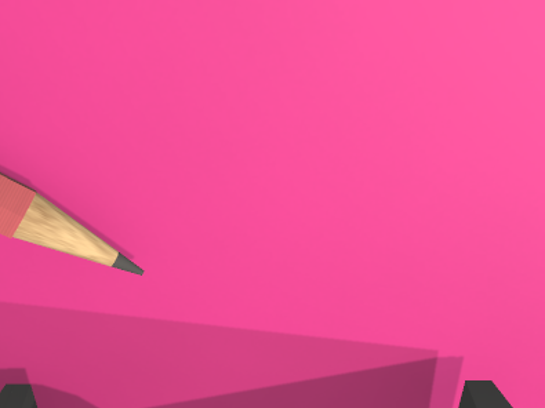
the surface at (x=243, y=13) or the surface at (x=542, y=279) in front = the surface at (x=243, y=13)
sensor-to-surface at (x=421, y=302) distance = 10 cm
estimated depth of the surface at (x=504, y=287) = 10 cm
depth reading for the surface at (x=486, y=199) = 9 cm
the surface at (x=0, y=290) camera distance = 10 cm
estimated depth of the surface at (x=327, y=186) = 9 cm
